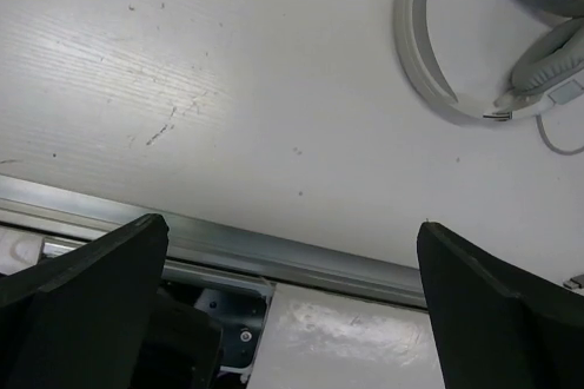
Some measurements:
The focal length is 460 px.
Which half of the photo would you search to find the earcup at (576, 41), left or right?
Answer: right
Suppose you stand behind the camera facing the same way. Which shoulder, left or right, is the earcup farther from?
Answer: left
